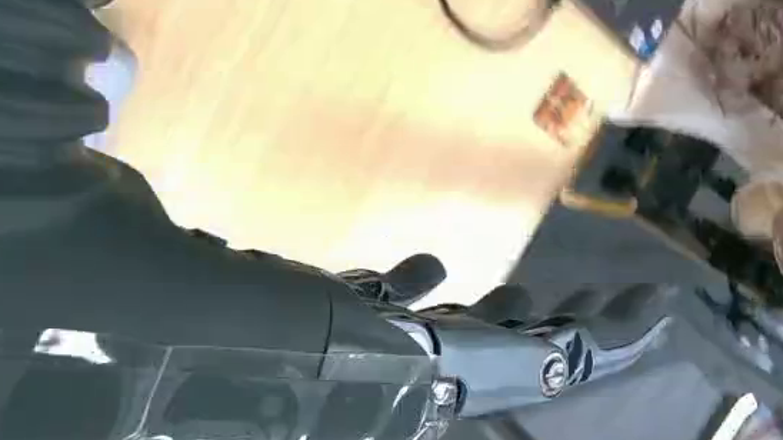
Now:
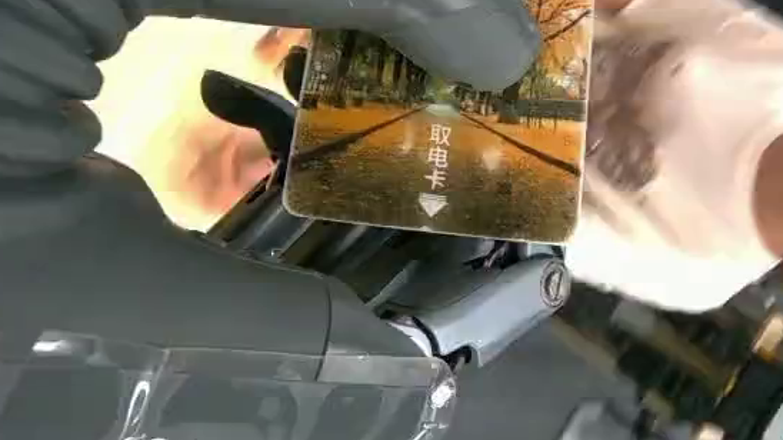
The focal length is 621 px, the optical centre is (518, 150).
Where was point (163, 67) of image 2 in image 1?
[474, 171]
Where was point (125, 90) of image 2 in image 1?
[453, 195]
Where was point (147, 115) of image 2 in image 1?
[463, 206]
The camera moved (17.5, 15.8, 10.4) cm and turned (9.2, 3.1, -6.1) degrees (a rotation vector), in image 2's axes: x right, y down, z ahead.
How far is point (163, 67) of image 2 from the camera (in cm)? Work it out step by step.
Same point in image 1: (474, 171)
Lens distortion: small
Without the rotation = (474, 171) rotated by (-9.2, -3.1, 6.1) degrees = (432, 266)
Parallax in x = 432 - 163 = 269 px
Pixels from centre = 432 - 518 = -86 px
Depth = (focal length * move right - pixels from centre * move ahead) / parallax = (621 * 17.5 - (-86) * 10.4) / 269 = (10867.5 - (-894.4)) / 269 = 11761.9 / 269 = 43.7 cm
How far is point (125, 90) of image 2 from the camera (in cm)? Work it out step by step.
Same point in image 1: (453, 195)
Lens distortion: small
Without the rotation = (453, 195) rotated by (-9.2, -3.1, 6.1) degrees = (407, 289)
Parallax in x = 407 - 125 = 282 px
Pixels from centre = 407 - 518 = -111 px
Depth = (focal length * move right - pixels from centre * move ahead) / parallax = (621 * 17.5 - (-111) * 10.4) / 282 = (10867.5 - (-1154.4)) / 282 = 12021.9 / 282 = 42.6 cm
